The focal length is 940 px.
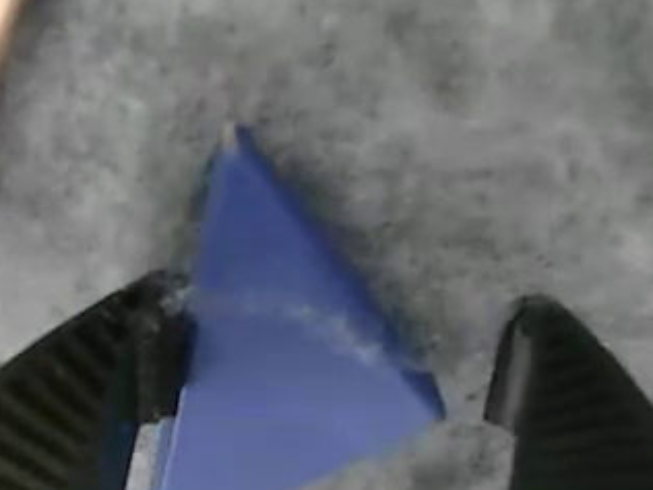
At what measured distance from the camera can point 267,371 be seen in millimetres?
127

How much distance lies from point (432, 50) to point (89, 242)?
0.162 feet

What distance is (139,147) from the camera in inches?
4.42

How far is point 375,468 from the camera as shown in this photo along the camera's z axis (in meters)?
0.142

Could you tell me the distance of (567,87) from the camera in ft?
0.360

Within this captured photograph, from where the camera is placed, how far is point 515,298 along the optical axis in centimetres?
12.7

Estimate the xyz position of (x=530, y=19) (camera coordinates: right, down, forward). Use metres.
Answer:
(0.022, -0.025, 0.105)

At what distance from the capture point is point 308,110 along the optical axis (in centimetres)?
11.0

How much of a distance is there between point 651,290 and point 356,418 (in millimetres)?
42

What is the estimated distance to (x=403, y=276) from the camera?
0.408ft

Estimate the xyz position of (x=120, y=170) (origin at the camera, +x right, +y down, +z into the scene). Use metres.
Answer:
(-0.025, -0.009, 0.114)

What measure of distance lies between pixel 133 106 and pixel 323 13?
0.082 ft

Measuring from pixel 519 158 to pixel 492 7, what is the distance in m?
0.020

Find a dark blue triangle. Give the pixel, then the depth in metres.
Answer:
(267, 352), 0.125 metres

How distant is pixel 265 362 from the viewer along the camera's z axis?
126 mm
